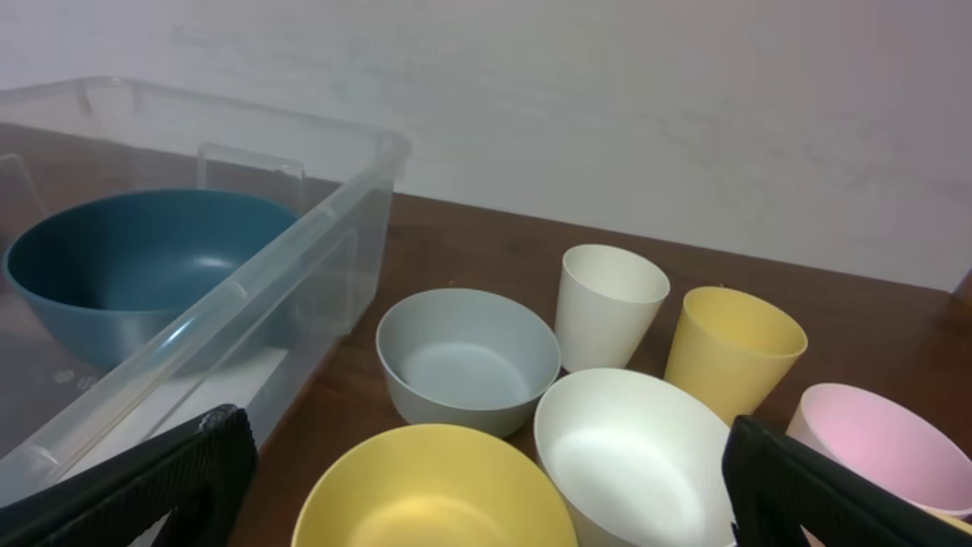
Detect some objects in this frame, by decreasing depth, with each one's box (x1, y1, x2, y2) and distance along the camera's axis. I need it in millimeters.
gray bowl: [377, 289, 560, 438], 374 mm
gray bowl: [5, 190, 296, 371], 342 mm
white cup: [556, 245, 670, 372], 318 mm
white bowl: [535, 369, 734, 547], 311 mm
yellow cup: [665, 287, 808, 424], 292 mm
pink cup: [787, 383, 972, 518], 270 mm
yellow bowl: [292, 424, 577, 547], 262 mm
clear plastic bin: [0, 77, 409, 506], 226 mm

